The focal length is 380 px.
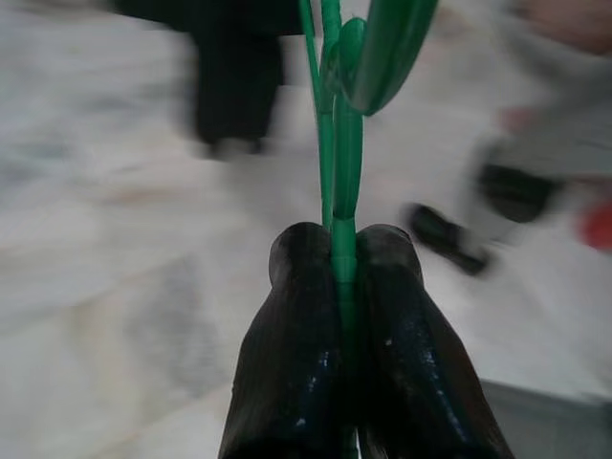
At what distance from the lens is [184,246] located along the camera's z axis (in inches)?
29.05

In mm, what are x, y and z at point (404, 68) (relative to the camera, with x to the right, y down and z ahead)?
(18, -29, 66)

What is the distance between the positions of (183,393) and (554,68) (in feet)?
3.324

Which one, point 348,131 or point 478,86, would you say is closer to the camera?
point 348,131

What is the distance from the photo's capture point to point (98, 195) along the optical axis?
741 millimetres

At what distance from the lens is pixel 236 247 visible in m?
0.752

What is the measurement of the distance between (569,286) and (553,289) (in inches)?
1.51

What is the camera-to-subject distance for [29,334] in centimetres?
70.5

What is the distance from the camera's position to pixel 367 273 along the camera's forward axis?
7.3cm

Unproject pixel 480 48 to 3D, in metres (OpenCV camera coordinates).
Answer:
(0.387, -0.399, 0.822)

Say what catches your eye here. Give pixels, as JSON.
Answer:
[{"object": "green hanger", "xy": [346, 114]}]

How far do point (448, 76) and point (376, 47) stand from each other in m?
0.854

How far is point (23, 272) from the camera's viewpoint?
2.378 ft

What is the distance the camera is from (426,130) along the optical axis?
2.587 feet

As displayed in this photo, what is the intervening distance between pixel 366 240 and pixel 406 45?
40 mm

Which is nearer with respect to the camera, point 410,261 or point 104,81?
point 410,261

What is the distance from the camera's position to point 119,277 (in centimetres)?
71.9

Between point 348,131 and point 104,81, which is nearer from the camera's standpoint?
point 348,131
